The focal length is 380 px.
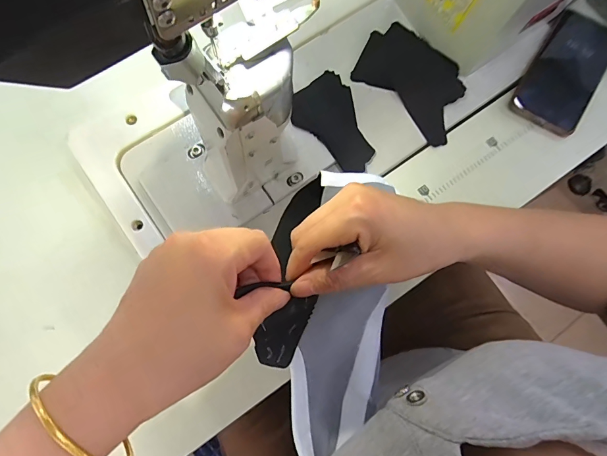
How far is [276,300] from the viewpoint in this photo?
0.250m

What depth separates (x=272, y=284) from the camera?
254 millimetres

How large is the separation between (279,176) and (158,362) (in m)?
0.254

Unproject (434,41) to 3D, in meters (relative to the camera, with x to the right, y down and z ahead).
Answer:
(0.149, -0.212, 0.431)

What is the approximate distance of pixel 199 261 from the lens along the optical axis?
195mm

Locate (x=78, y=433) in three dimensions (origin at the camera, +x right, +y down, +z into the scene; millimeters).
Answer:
(-95, 87, 161)

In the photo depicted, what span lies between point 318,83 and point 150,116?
18.8 centimetres

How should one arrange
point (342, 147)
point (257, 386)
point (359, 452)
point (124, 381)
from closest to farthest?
point (124, 381) < point (359, 452) < point (257, 386) < point (342, 147)

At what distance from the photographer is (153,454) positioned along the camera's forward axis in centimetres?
33.1

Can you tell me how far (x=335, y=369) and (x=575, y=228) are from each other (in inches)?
8.43

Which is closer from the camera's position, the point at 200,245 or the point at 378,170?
the point at 200,245

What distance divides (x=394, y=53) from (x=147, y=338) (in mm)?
396

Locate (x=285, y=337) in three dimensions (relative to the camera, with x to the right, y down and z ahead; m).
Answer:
(-0.014, 0.081, 0.284)

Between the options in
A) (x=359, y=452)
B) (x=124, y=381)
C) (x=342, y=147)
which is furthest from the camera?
(x=342, y=147)

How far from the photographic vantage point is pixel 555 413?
20.5 centimetres

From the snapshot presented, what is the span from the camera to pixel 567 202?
3.964 ft

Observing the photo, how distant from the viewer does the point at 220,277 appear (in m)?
0.199

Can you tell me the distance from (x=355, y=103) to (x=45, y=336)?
1.317ft

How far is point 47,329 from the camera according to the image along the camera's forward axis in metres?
0.377

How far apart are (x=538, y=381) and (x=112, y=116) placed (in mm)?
450

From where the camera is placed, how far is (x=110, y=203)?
0.399 m

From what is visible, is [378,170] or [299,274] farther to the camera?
[378,170]

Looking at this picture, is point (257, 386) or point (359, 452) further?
point (257, 386)
